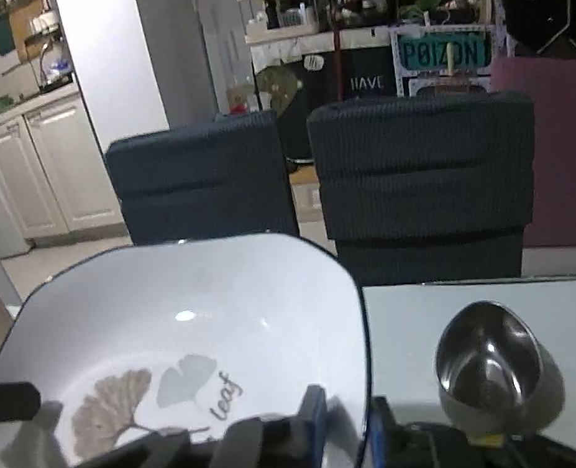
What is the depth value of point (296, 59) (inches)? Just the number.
74.8

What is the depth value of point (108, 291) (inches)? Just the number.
8.4

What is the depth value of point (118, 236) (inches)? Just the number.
98.8

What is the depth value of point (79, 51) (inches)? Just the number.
75.7

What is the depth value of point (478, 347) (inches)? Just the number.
14.5

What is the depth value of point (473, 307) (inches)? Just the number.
14.4

